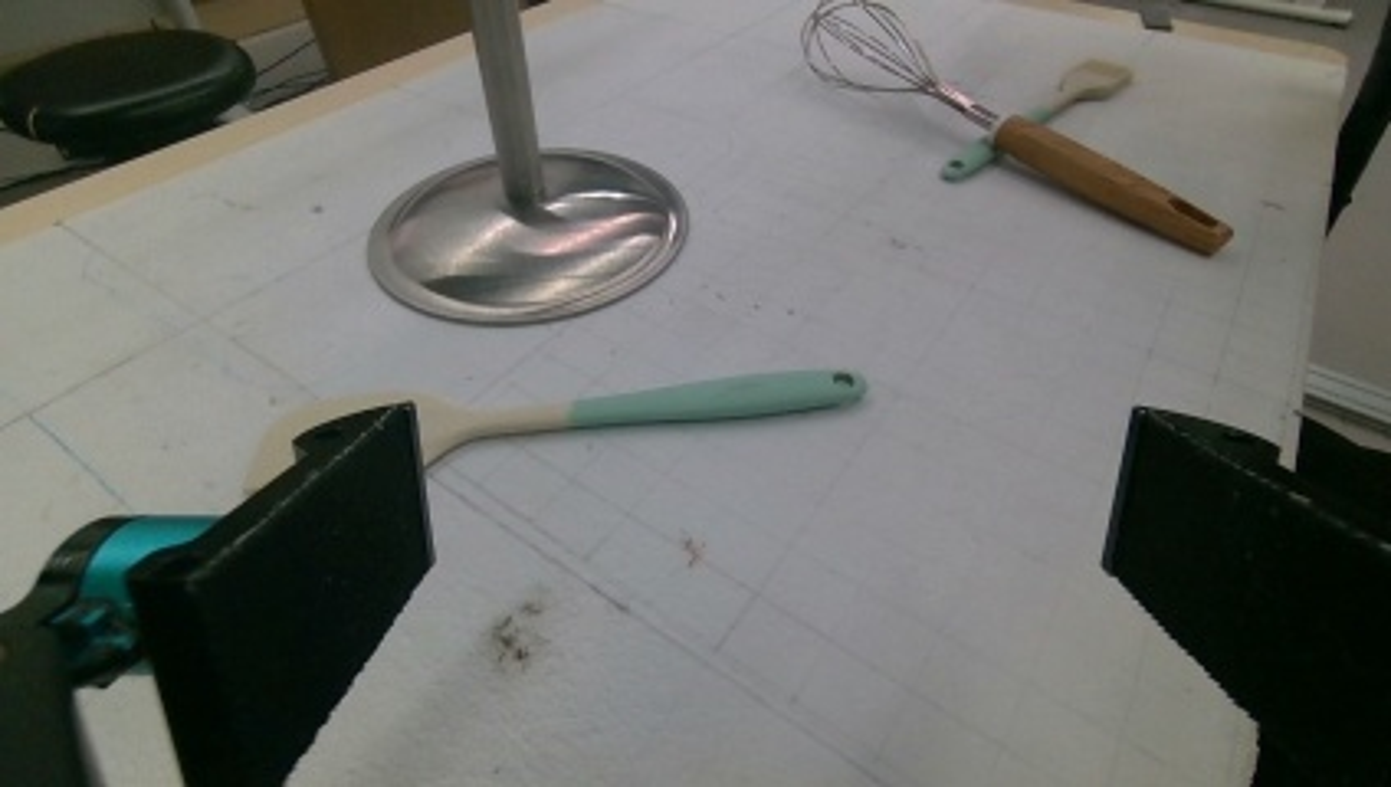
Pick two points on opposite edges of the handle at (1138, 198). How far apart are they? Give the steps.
Physical size ≈ 11.9 cm
Edge pixels: (997, 128), (1223, 241)
Apparent size = √((1223 - 997)² + (241 - 128)²) = 253 px
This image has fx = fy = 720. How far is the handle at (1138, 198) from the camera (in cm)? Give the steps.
Depth = focal length × physical size / apparent size = 720 × 11.9 / 253 = 33.9 cm
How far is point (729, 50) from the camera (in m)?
0.498
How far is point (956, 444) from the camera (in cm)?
24.4
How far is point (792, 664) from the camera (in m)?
0.190
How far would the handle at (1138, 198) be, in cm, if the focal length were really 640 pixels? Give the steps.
Depth = focal length × physical size / apparent size = 640 × 11.9 / 253 = 30.1 cm
